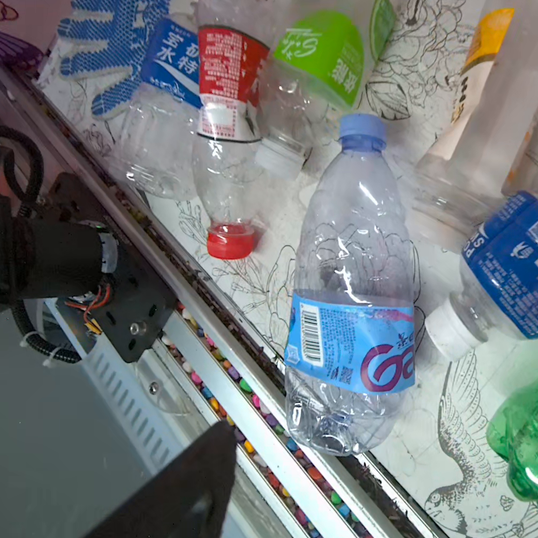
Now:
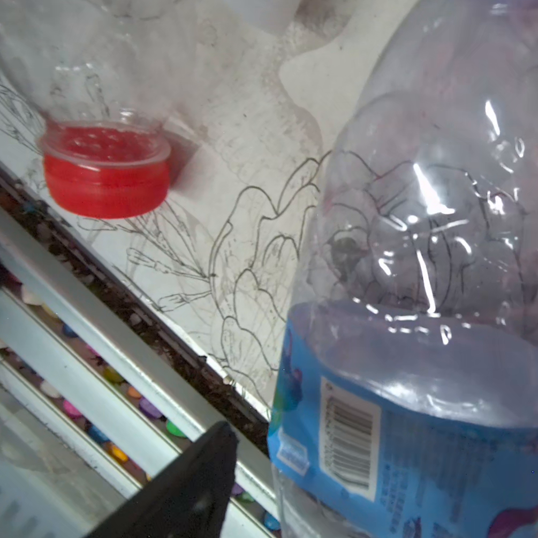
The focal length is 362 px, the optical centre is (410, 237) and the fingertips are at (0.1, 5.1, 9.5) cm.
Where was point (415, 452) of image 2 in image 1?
[333, 330]
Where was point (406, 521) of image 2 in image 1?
[333, 370]
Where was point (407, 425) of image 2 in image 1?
[328, 314]
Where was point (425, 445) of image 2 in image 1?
[336, 323]
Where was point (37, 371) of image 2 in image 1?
[183, 355]
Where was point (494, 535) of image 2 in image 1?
[365, 362]
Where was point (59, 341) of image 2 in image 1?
[196, 337]
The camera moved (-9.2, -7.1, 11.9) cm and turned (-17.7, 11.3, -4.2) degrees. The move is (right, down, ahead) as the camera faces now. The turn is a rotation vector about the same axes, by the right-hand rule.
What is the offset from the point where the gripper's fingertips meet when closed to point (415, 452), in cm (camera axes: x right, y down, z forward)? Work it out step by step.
In image 1: (333, 330)
Lens distortion: small
With the camera's turn undone = (333, 330) rotated by (17.7, -11.3, 4.2) degrees = (254, 209)
Parallax in y = 209 - 452 = -243 px
Pixels from centre = 209 - 237 = -28 px
Depth = (focal length × move down - pixels from centre × move ahead) / parallax = (362 × (-7.1) - (-28) × 11.9) / (-243) = (-2570.2 - (-333.2)) / (-243) = -2237 / (-243) = 9.2 cm
Right of the camera ≈ 0.1 cm
Down from the camera ≈ 5.1 cm
From the fingertips = (right, down, depth) - fingertips = (0.1, 5.1, 9.2) - (0.1, 5.1, 9.5) = (0.0, 0.0, -0.3) cm
Would the fingertips close on that exact spot? yes
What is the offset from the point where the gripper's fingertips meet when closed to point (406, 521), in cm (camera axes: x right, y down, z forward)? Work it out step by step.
In image 1: (333, 370)
Lens distortion: small
With the camera's turn undone = (333, 370) rotated by (17.7, -11.3, 4.2) degrees = (255, 248)
Parallax in y = 248 - 521 = -273 px
Pixels from centre = 248 - 237 = 11 px
Depth = (focal length × move down - pixels from centre × move ahead) / parallax = (362 × (-7.1) - 11 × 11.9) / (-273) = (-2570.2 - 130.9) / (-273) = -2701.1 / (-273) = 9.9 cm
Right of the camera ≈ -0.1 cm
Down from the camera ≈ 7.2 cm
From the fingertips = (right, down, depth) - fingertips = (-0.1, 7.2, 9.9) - (0.1, 5.1, 9.5) = (-0.2, 2.1, 0.4) cm
Would the fingertips close on that exact spot? no
